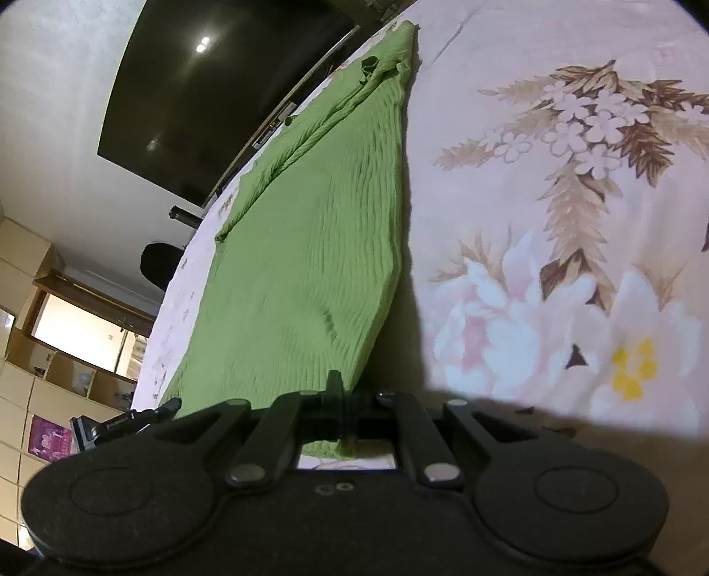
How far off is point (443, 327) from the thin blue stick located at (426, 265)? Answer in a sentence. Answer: I don't see a thin blue stick.
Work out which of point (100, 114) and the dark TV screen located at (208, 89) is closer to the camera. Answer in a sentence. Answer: The nearer one is the dark TV screen located at (208, 89).
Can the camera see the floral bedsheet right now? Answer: Yes
